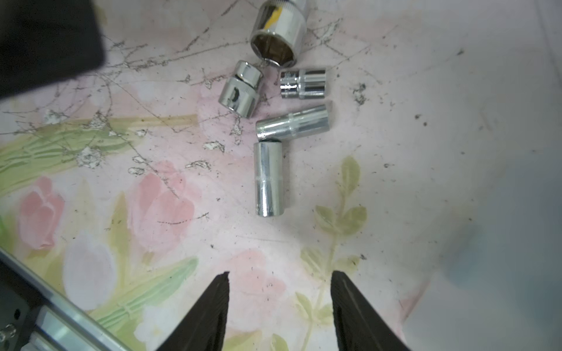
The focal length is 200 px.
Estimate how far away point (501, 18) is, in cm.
11.7
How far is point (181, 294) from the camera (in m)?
0.165
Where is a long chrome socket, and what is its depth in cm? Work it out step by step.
Pixel: (303, 123)
Edge pixels: (257, 135), (328, 116)
Apparent size = √((328 − 257)² + (135 − 116)²) = 73 px
Real size ≈ 4.7 cm
Depth = focal length × real size ÷ apparent size = 200 × 4.7 ÷ 73 = 12.9 cm
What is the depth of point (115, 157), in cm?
16.8
